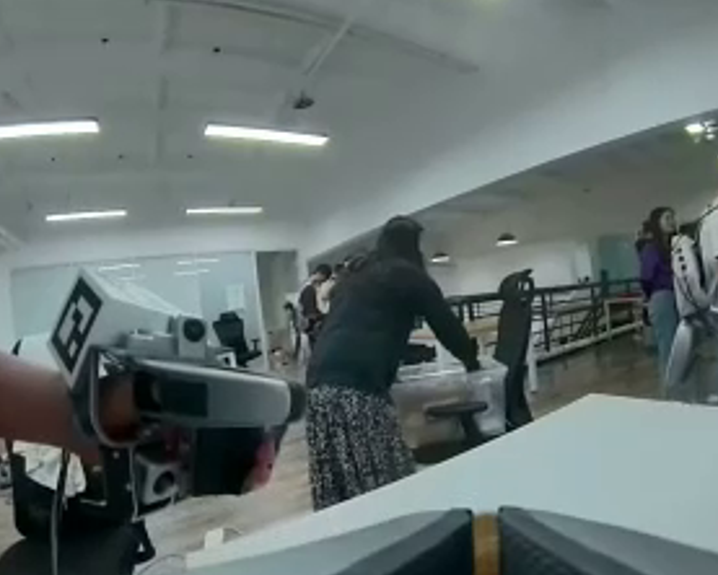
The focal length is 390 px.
From the camera, how far is the surface at (301, 53)? Round it.

Approximately 3.9 m.

Out of the surface at (190, 198) and the surface at (364, 402), which is closer in?

The surface at (364, 402).

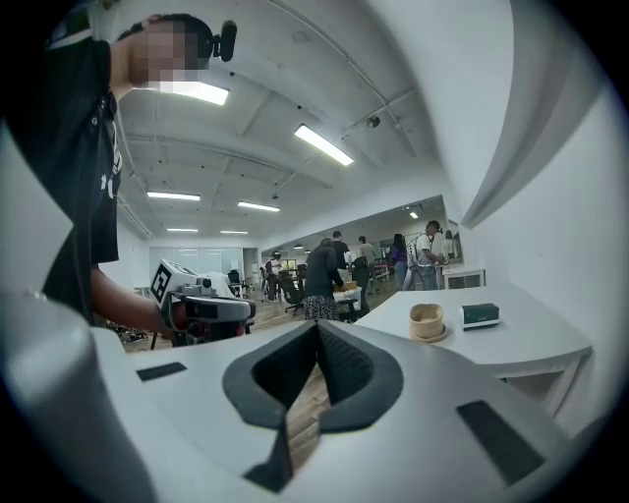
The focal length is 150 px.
From the camera, how far is the surface at (401, 155)? Round it.

Approximately 2.8 m.

Out of the surface at (269, 155) and the surface at (386, 129), which is closer in?

The surface at (386, 129).

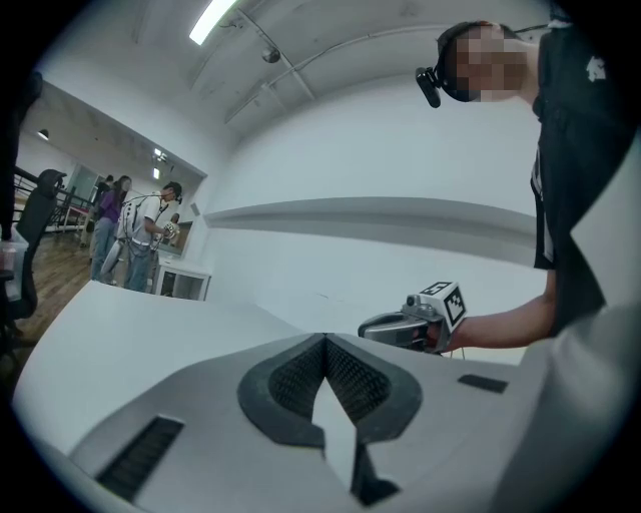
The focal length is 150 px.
From the camera, how far is the surface at (357, 302)? Round it.

Approximately 0.7 m.

Out of the surface at (342, 168) and the surface at (237, 216), which is closer in?

The surface at (342, 168).

